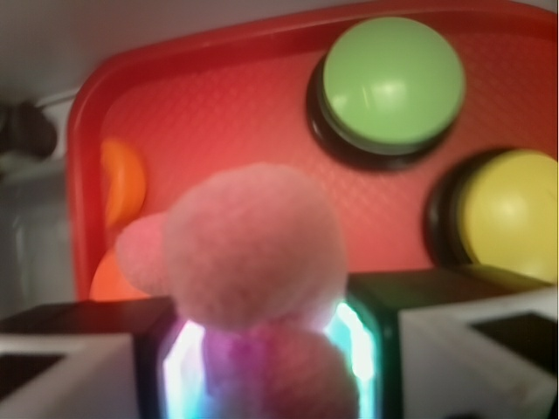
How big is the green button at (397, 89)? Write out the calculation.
Physical size ≈ 6.9 cm
Opposite edges: (350, 29), (434, 135)
Size in pixels = √((434 - 350)² + (135 - 29)²) = 135 px
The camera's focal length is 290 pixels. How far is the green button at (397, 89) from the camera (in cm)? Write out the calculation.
Distance from the camera = focal length × physical size / size in pixels = 290 × 6.9 / 135 = 14.8 cm
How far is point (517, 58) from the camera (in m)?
0.16
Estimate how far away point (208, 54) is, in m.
0.18
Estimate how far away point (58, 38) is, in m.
0.16
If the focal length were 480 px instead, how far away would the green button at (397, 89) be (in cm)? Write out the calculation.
Distance from the camera = focal length × physical size / size in pixels = 480 × 6.9 / 135 = 24.5 cm
